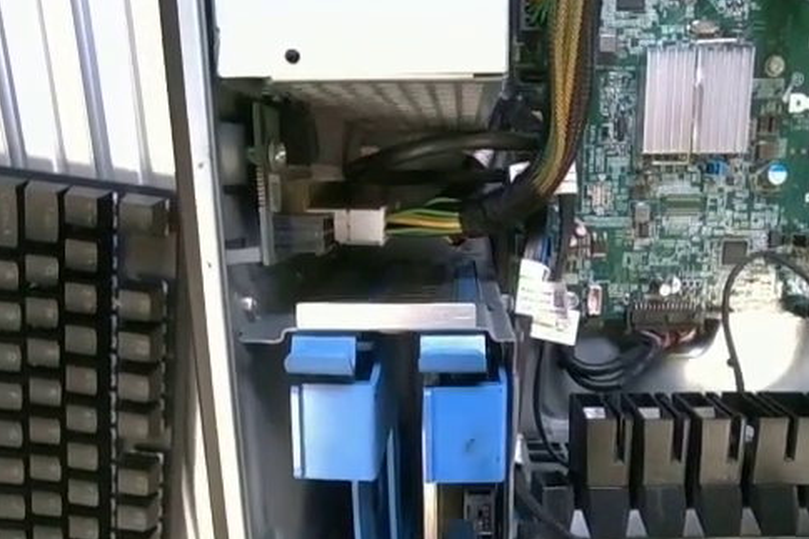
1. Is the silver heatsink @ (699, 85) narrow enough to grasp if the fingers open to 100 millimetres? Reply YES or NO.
YES
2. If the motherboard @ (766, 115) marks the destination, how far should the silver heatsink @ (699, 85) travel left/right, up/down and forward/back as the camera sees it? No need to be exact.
33 millimetres to the right, 9 millimetres down and 10 millimetres forward
